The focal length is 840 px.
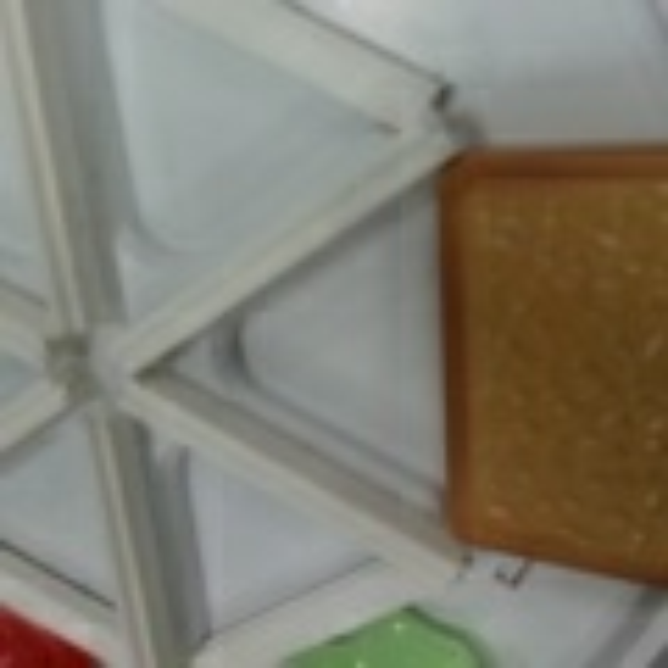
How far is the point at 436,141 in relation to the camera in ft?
0.482

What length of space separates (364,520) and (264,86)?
0.091 meters

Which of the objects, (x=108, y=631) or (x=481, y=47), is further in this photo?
(x=108, y=631)

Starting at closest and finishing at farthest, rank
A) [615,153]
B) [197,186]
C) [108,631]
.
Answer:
[615,153], [197,186], [108,631]

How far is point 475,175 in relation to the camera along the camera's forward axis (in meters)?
0.152

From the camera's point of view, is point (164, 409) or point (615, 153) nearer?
point (615, 153)

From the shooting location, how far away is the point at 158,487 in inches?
8.04

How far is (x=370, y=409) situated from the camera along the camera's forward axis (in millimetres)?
188

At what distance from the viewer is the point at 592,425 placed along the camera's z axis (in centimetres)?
15.8

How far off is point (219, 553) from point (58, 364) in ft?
0.210

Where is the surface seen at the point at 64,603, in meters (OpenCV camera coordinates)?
(-0.078, 0.064, 0.223)

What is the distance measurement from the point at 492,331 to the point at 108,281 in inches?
3.28

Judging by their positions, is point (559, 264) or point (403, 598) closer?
point (559, 264)

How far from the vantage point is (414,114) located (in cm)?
15.4

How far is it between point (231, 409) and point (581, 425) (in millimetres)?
76

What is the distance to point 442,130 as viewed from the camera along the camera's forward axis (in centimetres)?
14.7

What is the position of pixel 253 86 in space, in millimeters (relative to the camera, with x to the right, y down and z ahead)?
(-22, -55, 170)

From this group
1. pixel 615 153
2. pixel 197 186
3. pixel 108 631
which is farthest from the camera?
pixel 108 631

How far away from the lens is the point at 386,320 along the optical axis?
0.179 m

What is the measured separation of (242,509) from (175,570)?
0.95 inches

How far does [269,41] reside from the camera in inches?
6.20

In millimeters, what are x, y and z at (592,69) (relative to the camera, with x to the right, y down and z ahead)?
(41, -52, 152)

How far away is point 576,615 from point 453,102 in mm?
115
